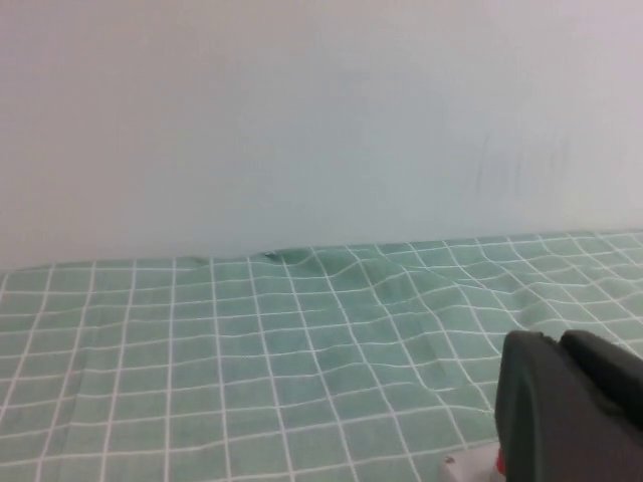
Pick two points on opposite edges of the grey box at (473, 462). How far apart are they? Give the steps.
Real size ≈ 3.3 cm
Endpoints: (444, 462), (496, 462)
Size in the image = 496 − 444 = 52 px
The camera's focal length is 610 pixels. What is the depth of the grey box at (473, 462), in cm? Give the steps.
Distance from the camera = focal length × real size ÷ size in the image = 610 × 3.3 ÷ 52 = 38.7 cm
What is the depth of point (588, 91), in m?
0.81
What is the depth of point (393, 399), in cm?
54.9
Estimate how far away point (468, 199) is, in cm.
84.7
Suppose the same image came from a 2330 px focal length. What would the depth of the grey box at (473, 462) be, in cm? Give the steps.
Distance from the camera = focal length × real size ÷ size in the image = 2330 × 3.3 ÷ 52 = 147.9 cm
